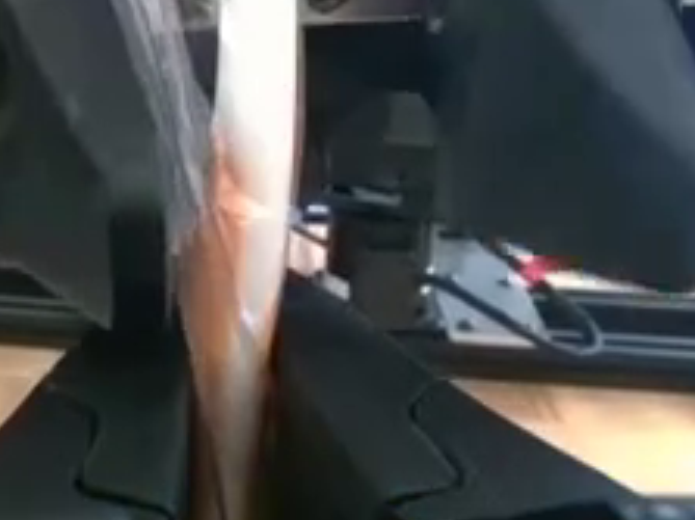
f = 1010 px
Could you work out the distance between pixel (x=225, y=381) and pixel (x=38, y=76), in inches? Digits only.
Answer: 1.5
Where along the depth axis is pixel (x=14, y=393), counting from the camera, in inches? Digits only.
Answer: 19.3
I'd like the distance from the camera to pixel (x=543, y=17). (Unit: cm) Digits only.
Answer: 11.0
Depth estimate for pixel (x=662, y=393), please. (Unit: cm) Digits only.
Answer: 54.9
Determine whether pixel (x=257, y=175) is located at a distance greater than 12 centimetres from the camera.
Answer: No.
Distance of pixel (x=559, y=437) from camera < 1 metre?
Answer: Yes.
